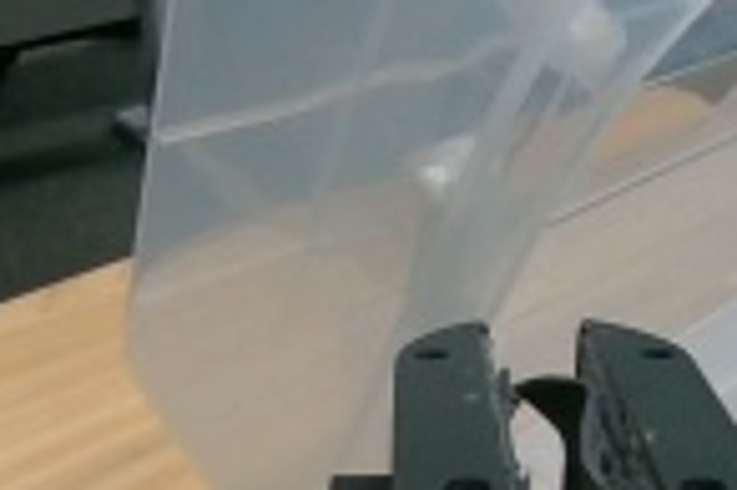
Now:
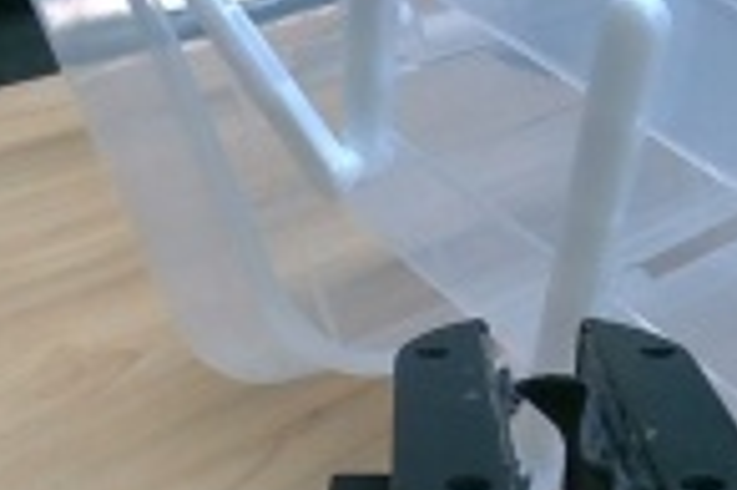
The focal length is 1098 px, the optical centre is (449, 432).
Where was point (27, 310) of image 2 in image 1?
out of view
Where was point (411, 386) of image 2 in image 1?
on the gripper
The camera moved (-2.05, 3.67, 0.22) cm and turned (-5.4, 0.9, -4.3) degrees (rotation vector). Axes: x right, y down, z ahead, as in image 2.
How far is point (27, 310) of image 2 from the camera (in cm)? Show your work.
Match in image 1: out of view, so can't triangulate
Depth ≈ 39.6 cm
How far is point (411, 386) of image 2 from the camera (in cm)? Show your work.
Match in image 1: it moves with the camera, so can't triangulate
Depth ≈ 10.1 cm
